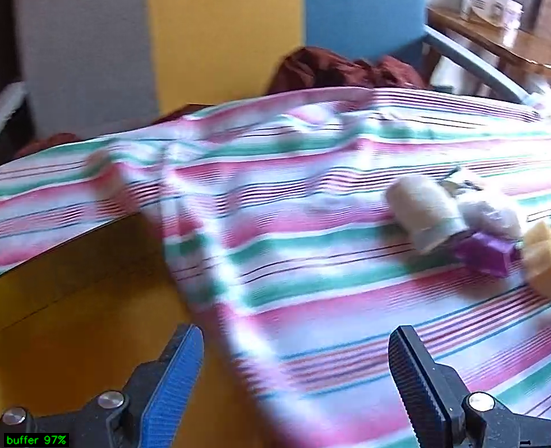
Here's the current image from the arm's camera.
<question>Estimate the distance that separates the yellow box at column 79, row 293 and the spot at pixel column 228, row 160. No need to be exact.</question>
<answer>approx 20 cm</answer>
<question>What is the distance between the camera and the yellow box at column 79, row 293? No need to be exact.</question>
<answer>Estimated at 26 cm.</answer>
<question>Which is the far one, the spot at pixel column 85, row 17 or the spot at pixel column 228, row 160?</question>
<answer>The spot at pixel column 85, row 17, by depth.</answer>
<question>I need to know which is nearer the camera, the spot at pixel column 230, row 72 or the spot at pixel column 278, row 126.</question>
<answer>The spot at pixel column 278, row 126, it seems.</answer>
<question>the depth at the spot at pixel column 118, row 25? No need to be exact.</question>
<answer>It's roughly 71 cm from the lens.</answer>
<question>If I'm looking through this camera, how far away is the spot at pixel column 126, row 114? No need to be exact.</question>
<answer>That's 84 cm.</answer>
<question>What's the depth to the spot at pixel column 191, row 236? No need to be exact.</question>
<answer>I'd say 29 cm.</answer>
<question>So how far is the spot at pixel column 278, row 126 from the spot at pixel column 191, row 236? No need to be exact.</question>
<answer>About 18 cm.</answer>
